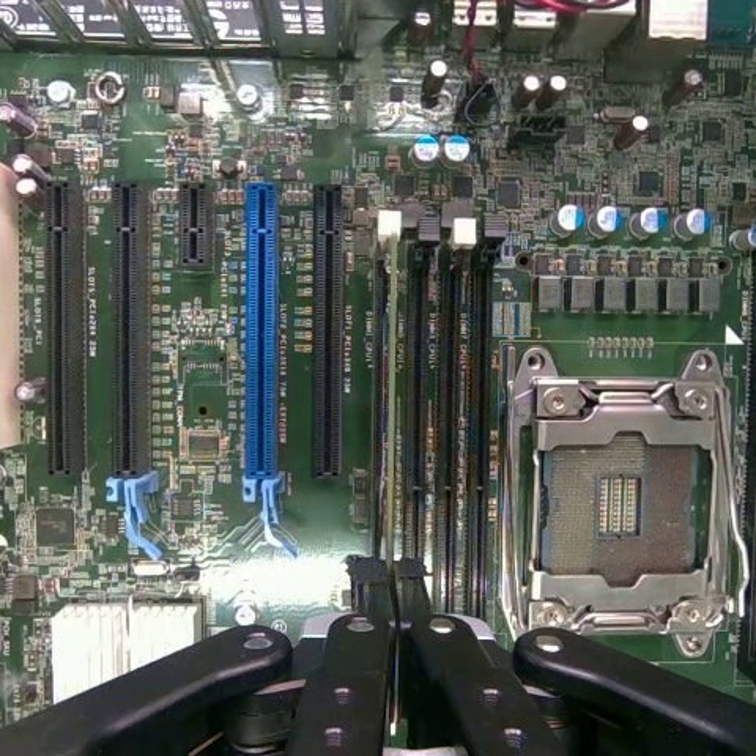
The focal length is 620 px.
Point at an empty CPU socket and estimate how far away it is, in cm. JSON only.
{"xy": [624, 495], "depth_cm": 20.2}
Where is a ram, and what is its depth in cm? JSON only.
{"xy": [391, 411], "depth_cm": 19.5}
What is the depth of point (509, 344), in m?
0.20
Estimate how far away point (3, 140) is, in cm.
19.4
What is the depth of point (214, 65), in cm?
19.5
